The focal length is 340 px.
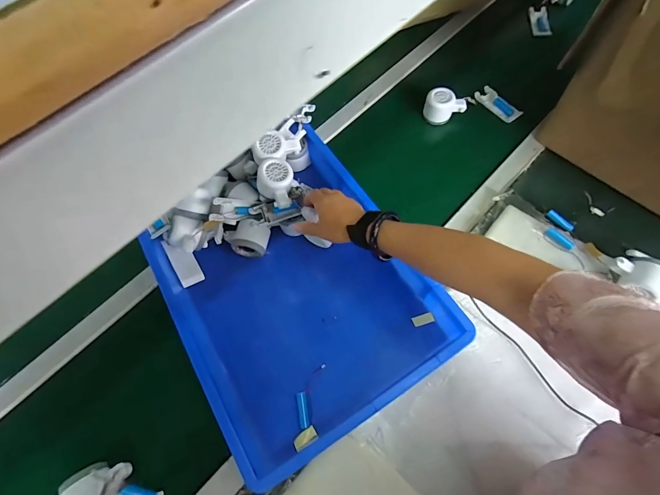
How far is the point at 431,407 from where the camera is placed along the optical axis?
0.521 meters

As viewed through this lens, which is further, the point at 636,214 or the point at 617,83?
the point at 636,214

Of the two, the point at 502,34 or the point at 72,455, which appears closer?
the point at 72,455

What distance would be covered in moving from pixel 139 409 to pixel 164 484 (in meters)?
0.142

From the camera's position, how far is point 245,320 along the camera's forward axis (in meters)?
0.597

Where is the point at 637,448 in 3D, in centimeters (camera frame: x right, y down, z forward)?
(18.9, 12.4, 21.0)

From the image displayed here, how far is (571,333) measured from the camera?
0.894 feet

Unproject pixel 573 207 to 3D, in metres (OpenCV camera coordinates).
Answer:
(0.459, -0.075, 0.643)

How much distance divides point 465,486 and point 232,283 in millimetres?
469

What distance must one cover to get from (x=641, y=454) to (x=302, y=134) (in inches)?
23.48

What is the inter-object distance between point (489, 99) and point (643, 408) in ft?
2.258

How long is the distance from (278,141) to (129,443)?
601 mm

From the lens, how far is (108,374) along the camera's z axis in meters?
0.625

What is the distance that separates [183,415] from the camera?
2.313 ft

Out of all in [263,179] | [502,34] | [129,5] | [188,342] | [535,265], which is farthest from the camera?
[502,34]

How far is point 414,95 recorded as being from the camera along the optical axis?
2.522ft

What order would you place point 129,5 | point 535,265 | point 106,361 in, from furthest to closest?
1. point 106,361
2. point 535,265
3. point 129,5

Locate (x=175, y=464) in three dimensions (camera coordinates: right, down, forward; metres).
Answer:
(-0.297, 0.417, 0.655)

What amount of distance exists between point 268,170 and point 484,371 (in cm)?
47.6

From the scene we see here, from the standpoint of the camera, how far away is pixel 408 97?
0.762m

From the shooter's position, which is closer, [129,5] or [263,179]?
[129,5]

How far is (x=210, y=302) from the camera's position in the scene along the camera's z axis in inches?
23.41

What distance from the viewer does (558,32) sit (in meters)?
0.849
